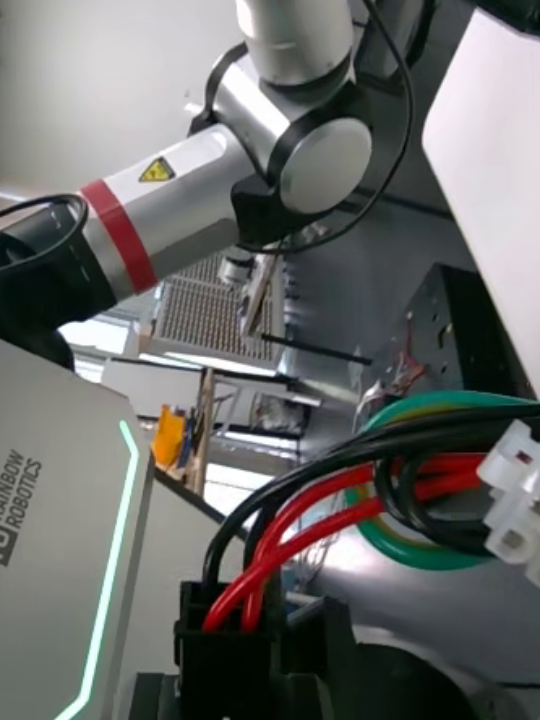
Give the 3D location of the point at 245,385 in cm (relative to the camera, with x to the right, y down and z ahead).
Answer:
(-15.7, 16.3, 405.6)

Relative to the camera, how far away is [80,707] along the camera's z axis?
0.790 feet

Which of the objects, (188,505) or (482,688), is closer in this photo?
(188,505)

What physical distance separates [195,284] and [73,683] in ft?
14.262

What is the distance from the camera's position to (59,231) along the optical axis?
0.457 meters

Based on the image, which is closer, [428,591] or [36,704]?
[36,704]

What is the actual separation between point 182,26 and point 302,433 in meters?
2.829

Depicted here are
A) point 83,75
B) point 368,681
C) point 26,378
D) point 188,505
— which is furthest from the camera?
point 83,75

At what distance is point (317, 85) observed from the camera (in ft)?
1.463

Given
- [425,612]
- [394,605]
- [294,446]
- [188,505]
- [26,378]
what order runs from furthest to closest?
[294,446] → [394,605] → [425,612] → [188,505] → [26,378]

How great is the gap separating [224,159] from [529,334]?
1.144 feet

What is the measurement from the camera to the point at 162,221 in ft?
1.530

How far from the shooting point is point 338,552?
291.7 cm

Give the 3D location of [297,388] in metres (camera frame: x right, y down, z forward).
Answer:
(0.173, 0.186, 4.103)

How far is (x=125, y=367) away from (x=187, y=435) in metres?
0.913

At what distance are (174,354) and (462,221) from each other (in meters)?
3.534

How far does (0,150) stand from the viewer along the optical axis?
5007 millimetres

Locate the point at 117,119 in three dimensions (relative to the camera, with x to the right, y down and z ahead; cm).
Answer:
(-114.3, -180.1, 477.2)

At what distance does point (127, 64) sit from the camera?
4502mm

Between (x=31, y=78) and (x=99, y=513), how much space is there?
200.93 inches

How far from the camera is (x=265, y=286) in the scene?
264.8 cm

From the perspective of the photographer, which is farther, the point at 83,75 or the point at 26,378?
the point at 83,75

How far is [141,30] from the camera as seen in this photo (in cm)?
434.4
